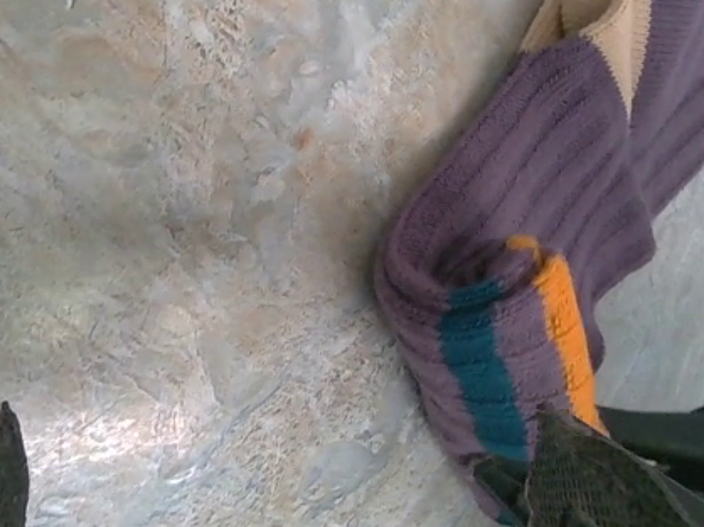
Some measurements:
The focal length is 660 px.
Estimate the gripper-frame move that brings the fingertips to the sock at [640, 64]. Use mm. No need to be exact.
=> 102 to the right, 28 up and 114 forward
